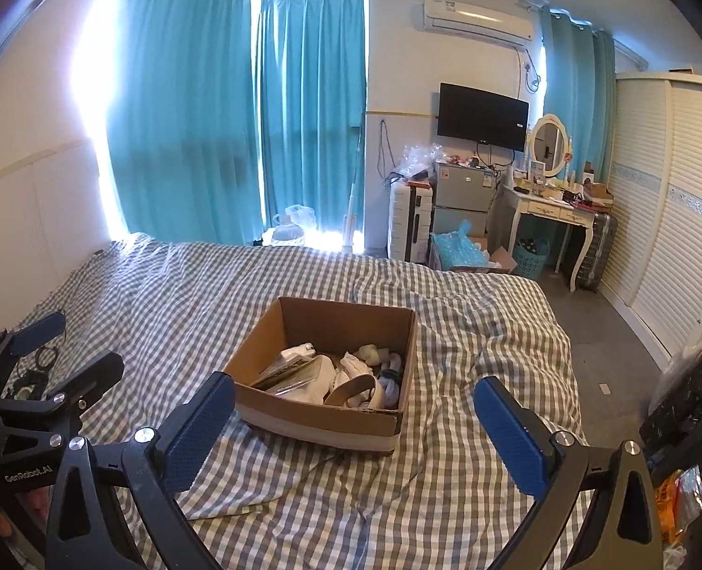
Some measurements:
Could you figure out which of the spot at pixel (266, 198) and the open cardboard box near (329, 417) is farther away? the spot at pixel (266, 198)
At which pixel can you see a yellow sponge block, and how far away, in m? can't see any yellow sponge block
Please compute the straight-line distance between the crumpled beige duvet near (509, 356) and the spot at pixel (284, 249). crumpled beige duvet not visible
